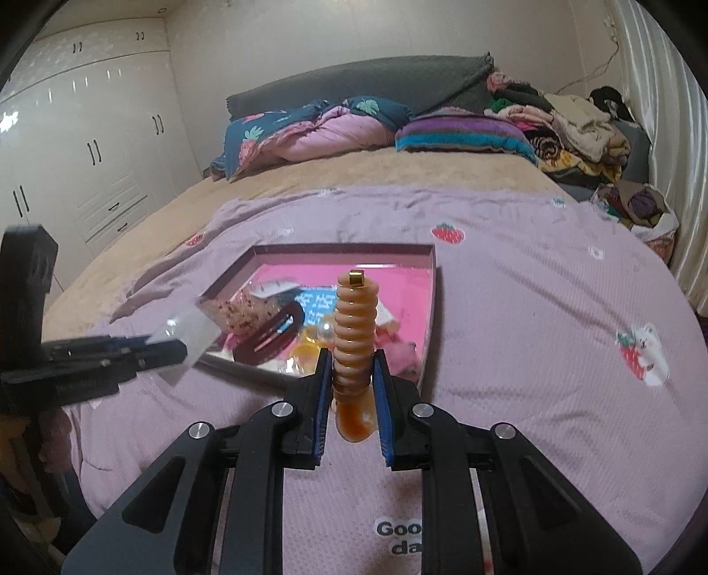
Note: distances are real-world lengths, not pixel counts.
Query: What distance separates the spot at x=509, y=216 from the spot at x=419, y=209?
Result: 187 mm or so.
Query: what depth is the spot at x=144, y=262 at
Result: It's about 634 mm away.
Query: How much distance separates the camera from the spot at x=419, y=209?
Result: I'd say 521 mm.
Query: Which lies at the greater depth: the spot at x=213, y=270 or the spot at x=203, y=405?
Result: The more distant is the spot at x=213, y=270.
